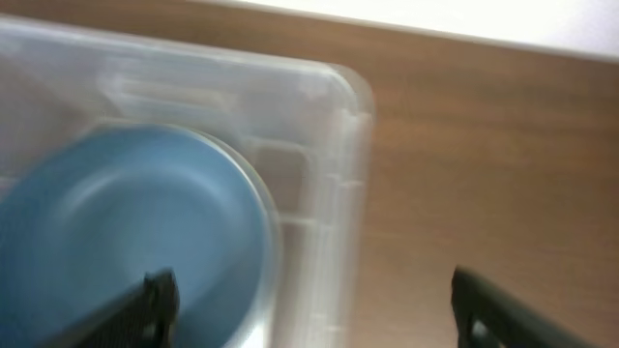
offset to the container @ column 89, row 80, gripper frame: 7 inches to the left, 1 inch up, 7 inches forward
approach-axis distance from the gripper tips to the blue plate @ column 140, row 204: 7 inches
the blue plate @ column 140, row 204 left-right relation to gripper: Left
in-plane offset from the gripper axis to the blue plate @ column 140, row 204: 6 inches to the left, then 3 inches down
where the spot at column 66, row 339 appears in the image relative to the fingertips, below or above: Below
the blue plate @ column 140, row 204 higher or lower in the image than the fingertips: Higher
